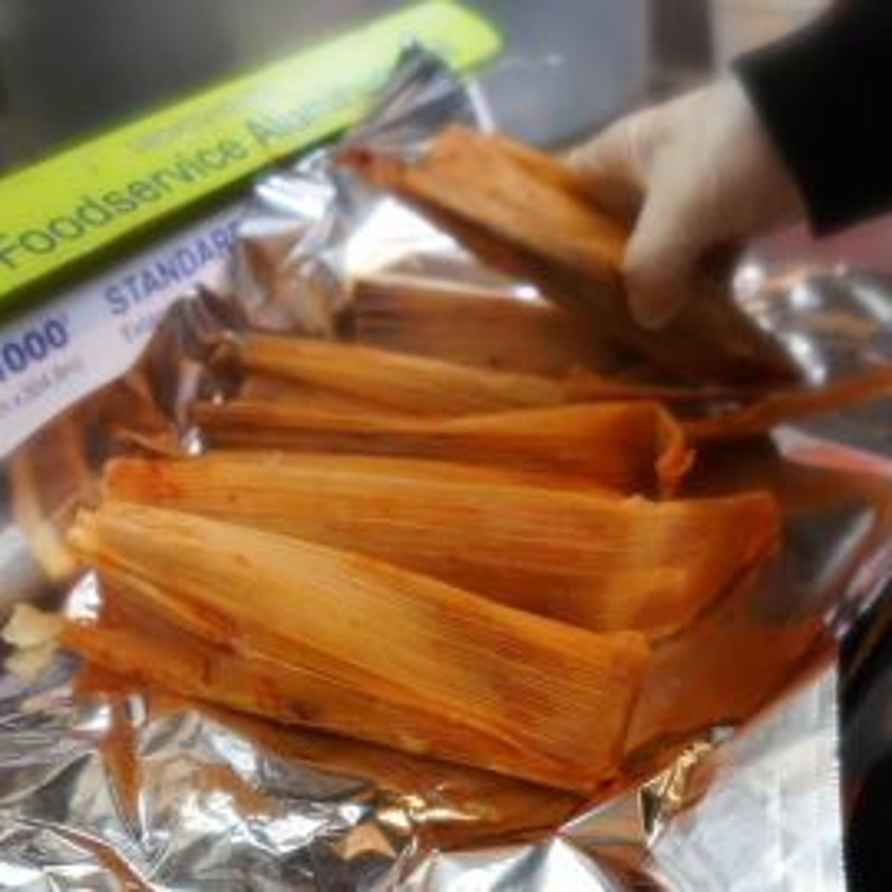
depth to the corn husk wrapper at column 483, row 533: 0.60 meters.
closest between the spot at pixel column 404, row 332 and the stack of tamale: The stack of tamale.
the spot at pixel column 315, row 550 camera range: 0.59 meters.
measured depth of the spot at pixel column 847, row 137: 0.68 meters.
spatial distance the corn husk wrapper at column 483, row 533 to the spot at pixel column 847, row 137: 0.18 meters.
distance between the spot at pixel column 550, row 216 and the stack of tamale at column 450, row 497: 0.13 meters.
